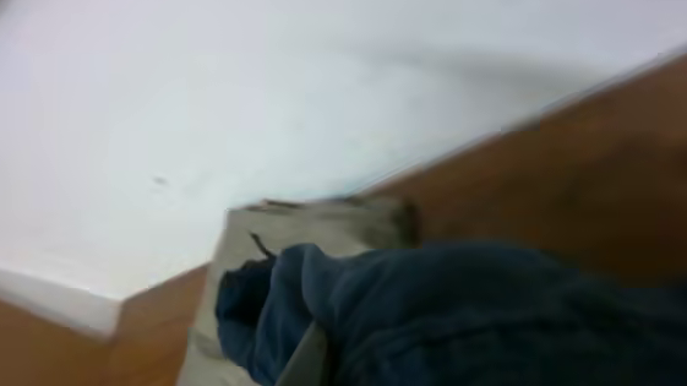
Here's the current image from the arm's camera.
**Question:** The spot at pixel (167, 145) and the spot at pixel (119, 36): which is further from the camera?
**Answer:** spot at pixel (167, 145)

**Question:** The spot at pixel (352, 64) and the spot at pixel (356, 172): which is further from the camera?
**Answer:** spot at pixel (356, 172)

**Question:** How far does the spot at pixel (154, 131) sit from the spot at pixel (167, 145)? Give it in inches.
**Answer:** 0.8

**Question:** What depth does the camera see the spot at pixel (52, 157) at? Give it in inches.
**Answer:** 16.2

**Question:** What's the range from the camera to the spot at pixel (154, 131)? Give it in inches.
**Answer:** 15.3

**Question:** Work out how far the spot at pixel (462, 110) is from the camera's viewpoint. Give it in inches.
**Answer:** 15.3

